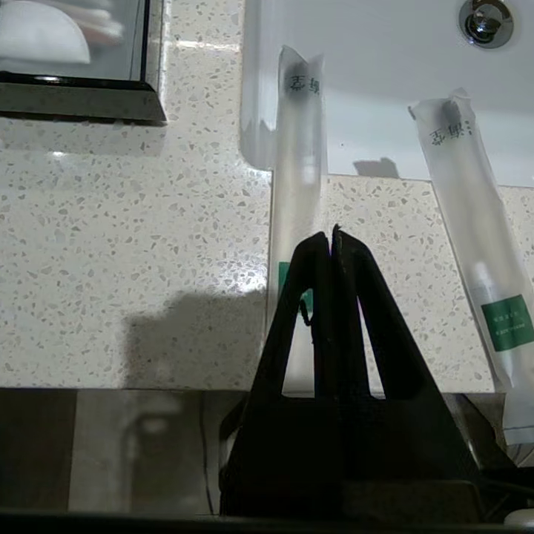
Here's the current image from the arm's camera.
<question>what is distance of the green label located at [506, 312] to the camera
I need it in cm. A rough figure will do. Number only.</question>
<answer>28</answer>
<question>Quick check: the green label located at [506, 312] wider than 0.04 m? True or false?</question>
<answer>false</answer>
